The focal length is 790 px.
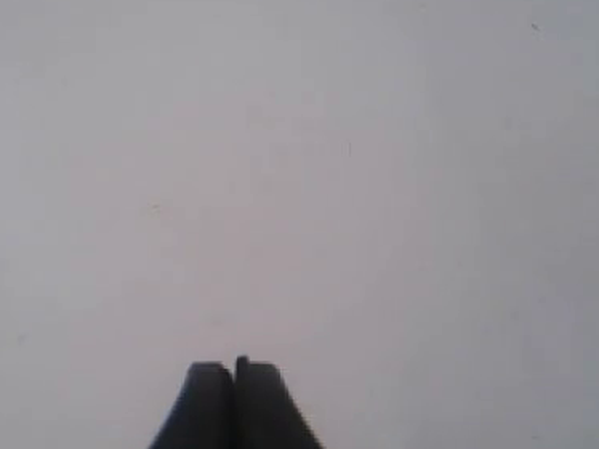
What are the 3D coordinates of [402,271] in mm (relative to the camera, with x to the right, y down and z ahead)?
(37, 17, 292)

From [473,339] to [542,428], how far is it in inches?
1.41

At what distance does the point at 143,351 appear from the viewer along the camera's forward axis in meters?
0.273

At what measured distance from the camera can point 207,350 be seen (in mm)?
272

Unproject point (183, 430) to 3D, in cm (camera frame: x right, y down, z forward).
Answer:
(-1.4, 2.4, 9.3)

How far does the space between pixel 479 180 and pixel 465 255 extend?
4.1 centimetres

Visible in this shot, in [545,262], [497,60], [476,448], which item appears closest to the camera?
[476,448]

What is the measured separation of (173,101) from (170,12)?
8.3 cm

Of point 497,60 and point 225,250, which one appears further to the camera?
point 497,60

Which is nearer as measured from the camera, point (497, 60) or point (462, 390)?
point (462, 390)

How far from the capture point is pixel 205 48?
1.322 feet

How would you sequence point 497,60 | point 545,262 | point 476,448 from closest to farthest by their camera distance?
point 476,448 < point 545,262 < point 497,60

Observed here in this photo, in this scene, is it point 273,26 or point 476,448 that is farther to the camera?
point 273,26

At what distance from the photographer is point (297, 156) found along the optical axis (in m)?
0.340

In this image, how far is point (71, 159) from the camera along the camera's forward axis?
0.349m

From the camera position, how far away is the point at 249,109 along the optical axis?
0.365m

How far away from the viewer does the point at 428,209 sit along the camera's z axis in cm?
31.3

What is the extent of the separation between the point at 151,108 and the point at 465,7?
16.7cm

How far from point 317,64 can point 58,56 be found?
14.0 cm

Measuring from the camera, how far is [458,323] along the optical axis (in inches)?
10.82

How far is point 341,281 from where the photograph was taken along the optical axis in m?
0.290

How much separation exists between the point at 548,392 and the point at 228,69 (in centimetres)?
21.6

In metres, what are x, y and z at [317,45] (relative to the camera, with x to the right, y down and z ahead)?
(0.009, -0.089, 0.396)
